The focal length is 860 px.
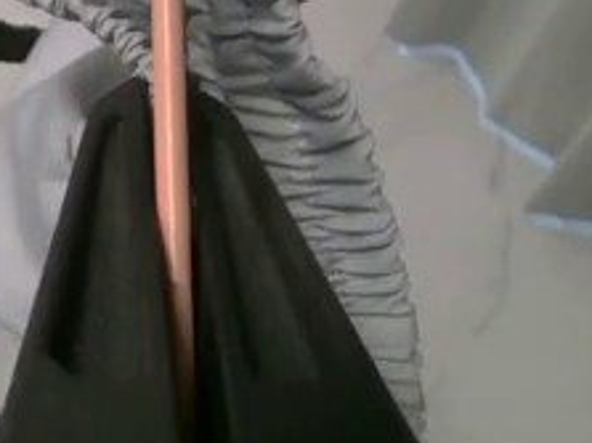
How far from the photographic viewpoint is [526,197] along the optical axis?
154.1 cm

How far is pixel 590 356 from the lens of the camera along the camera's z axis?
1.422 m

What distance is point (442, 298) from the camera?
141.1 cm

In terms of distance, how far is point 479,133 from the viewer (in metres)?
1.592

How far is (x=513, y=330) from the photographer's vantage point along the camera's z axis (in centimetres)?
141.2

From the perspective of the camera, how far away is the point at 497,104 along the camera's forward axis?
1.558 m

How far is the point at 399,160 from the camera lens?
1523 millimetres
